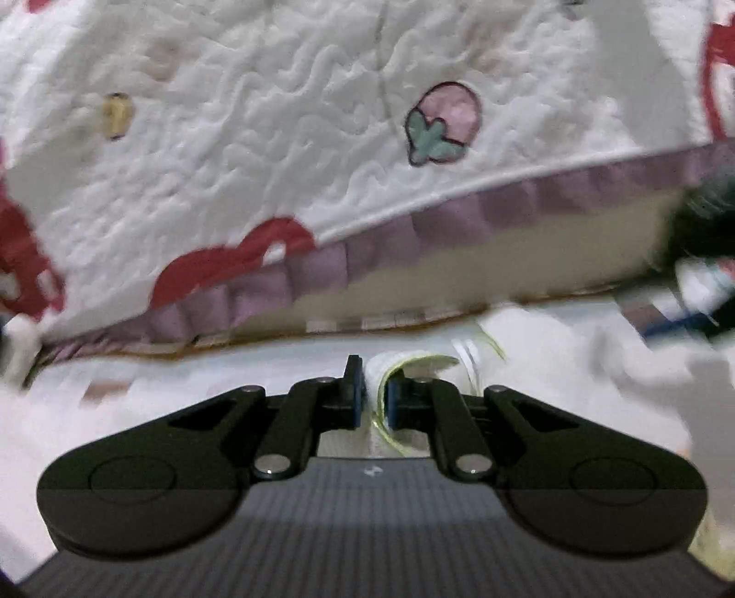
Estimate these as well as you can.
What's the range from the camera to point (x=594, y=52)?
220 mm.
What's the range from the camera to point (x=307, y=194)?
285 mm.
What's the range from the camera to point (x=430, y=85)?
247 mm.
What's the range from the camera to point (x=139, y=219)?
272 mm.
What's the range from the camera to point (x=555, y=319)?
272 mm.
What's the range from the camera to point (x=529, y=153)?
269 mm.
